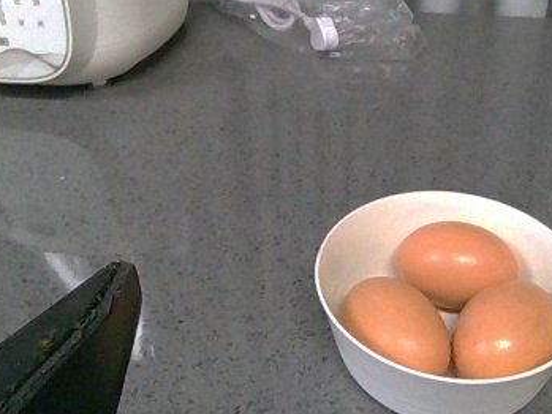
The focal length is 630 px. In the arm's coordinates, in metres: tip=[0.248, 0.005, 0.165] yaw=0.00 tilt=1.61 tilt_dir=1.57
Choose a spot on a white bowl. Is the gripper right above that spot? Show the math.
White bowl: at (459, 398)
Where the gripper would land: below the image
Error right in the image: about 0.036 m
Error up in the image: about 0.086 m
Image right, in the arm's axes = (cos(yaw), sin(yaw)) = (cos(0.00), sin(0.00)) = (1.000, 0.000)
Image up, in the arm's axes = (-sin(yaw), cos(yaw)) = (0.000, 1.000)
Move = error right * image right + error up * image up = 0.036 * (1.000, 0.000) + 0.086 * (0.000, 1.000) = (0.036, 0.086) m
Target = tip + move = (0.248, 0.005) + (0.036, 0.086) = (0.284, 0.091) m
Length of the move = sqrt(0.036^2 + 0.086^2) = 0.093 m
Lined up (within 0.02 m)? 0.093 >= 0.02, so no
